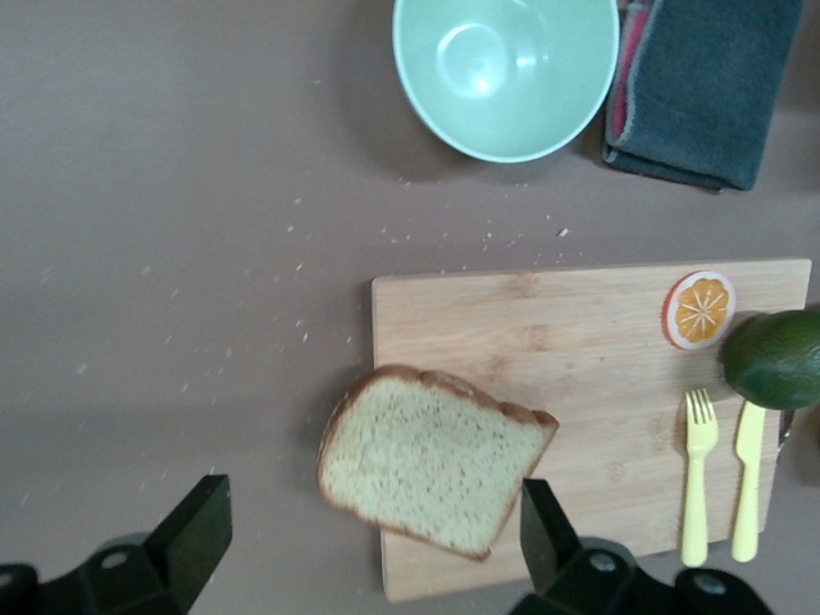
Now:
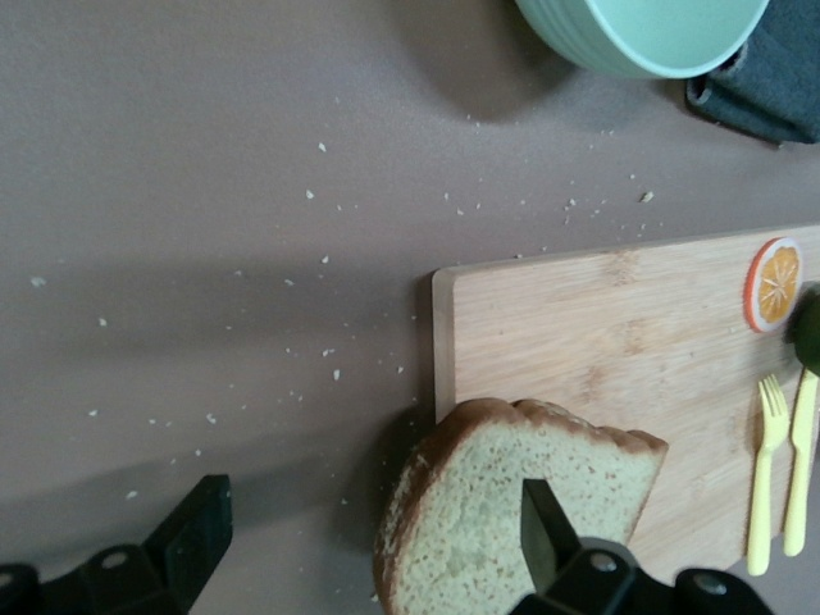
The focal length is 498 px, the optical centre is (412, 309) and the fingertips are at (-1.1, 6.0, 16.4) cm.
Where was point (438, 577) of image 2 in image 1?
[352, 471]
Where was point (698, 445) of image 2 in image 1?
[615, 435]
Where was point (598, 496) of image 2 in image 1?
[487, 448]
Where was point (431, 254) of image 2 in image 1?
[372, 267]
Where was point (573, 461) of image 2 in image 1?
[461, 417]
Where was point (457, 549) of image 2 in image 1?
[370, 459]
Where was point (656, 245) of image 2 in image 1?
[560, 270]
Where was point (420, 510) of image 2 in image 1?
[339, 425]
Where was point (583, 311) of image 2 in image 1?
[486, 314]
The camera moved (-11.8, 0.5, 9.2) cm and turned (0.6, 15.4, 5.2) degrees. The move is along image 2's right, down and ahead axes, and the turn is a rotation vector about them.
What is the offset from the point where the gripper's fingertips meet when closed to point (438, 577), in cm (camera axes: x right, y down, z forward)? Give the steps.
Match in image 1: (352, 471)
Lens distortion: small
Without the rotation = (352, 471) rotated by (-0.6, -15.4, -5.2) degrees = (225, 500)
Shift in x = 225 − 438 = -213 px
Pixels from centre = 225 − 412 = -187 px
Depth = (focal length × move right − pixels from centre × move ahead) / shift = (498 × (-11.8) − (-187) × 9.2) / (-213) = (-5876.4 − (-1720.4)) / (-213) = -4156 / (-213) = 19.5 cm
Right of the camera = (x − centre x) × depth / focal length = (438 − 412) × 19.5 / 498 = 1.0 cm
Down from the camera = (y − centre y) × depth / focal length = (577 − 309) × 19.5 / 498 = 10.5 cm
Offset = (right, down, depth) − fingertips = (1.0, 10.5, 19.5) − (-1.1, 6.0, 16.4) = (2.1, 4.5, 3.1) cm
Between the fingers? no
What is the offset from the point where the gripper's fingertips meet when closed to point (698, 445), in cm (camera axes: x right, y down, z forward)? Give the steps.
Match in image 1: (615, 435)
Lens distortion: small
Without the rotation = (615, 435) rotated by (-0.6, -15.4, -5.2) degrees = (481, 420)
Shift in x = 481 − 698 = -217 px
Pixels from centre = 481 − 412 = 69 px
Depth = (focal length × move right − pixels from centre × move ahead) / shift = (498 × (-11.8) − 69 × 9.2) / (-217) = (-5876.4 − 634.8) / (-217) = -6511.2 / (-217) = 30.0 cm
Right of the camera ≈ 17.4 cm
Down from the camera ≈ 8.3 cm
Offset = (right, down, depth) − fingertips = (17.4, 8.3, 30.0) − (-1.1, 6.0, 16.4) = (18.5, 2.3, 13.6) cm
Between the fingers? no
